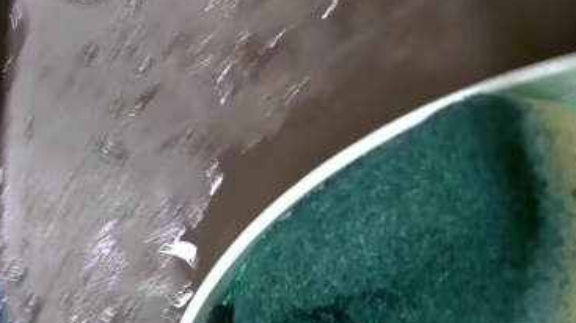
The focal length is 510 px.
The spot at pixel (63, 13) lies at roughly 95mm from the camera.
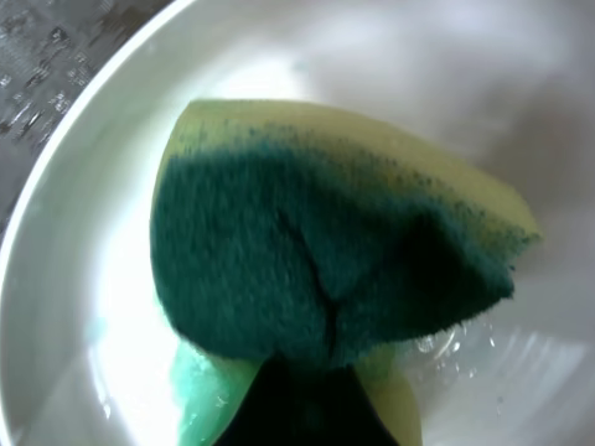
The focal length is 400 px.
The spot at pixel (321, 122) lies at roughly 83mm from the camera.
